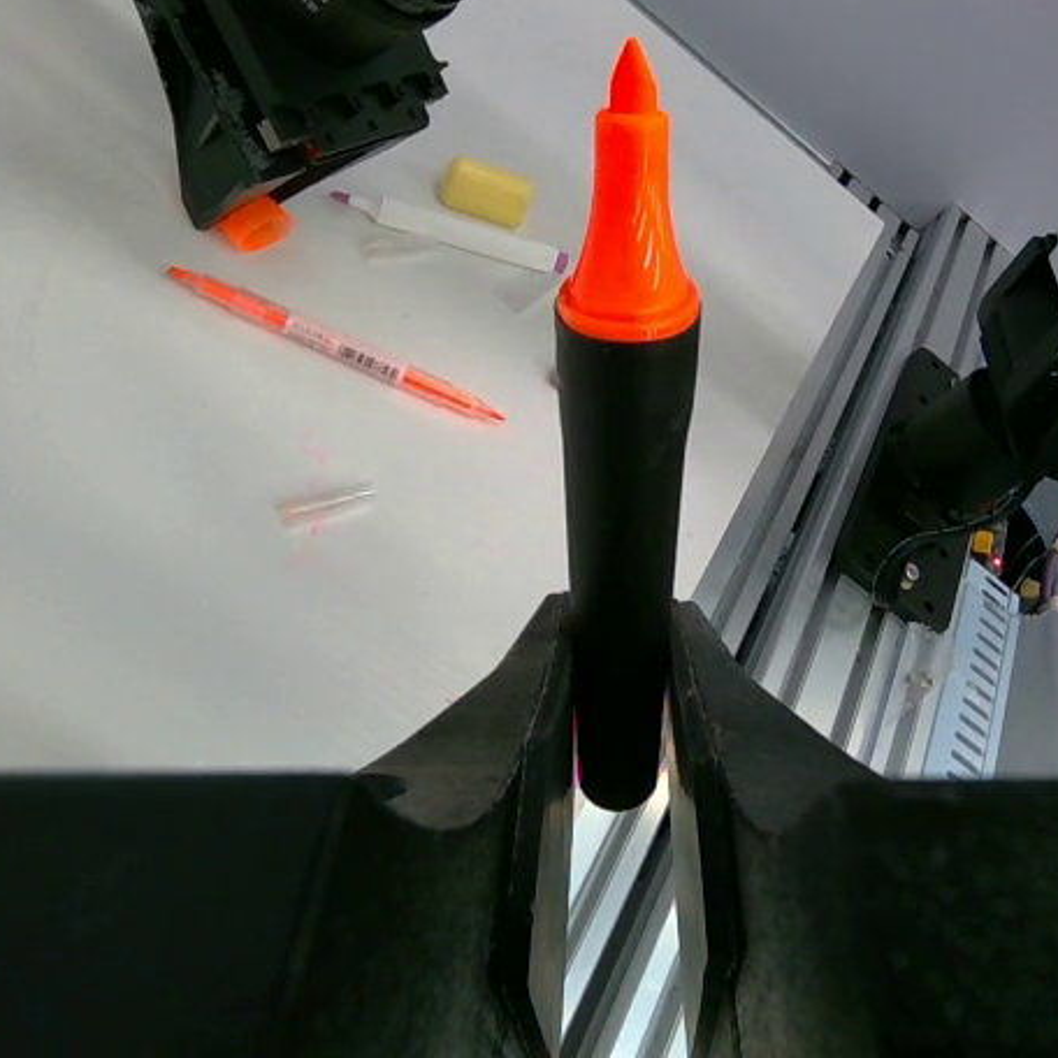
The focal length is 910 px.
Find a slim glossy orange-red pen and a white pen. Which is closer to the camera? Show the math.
Slim glossy orange-red pen: at (237, 302), depth: about 34.3 cm
White pen: at (448, 228), depth: about 41.4 cm
Compare the depths: 34.3 < 41.4
Closer: slim glossy orange-red pen
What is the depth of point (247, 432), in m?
0.32
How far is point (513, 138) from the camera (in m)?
0.48
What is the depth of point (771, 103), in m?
0.71
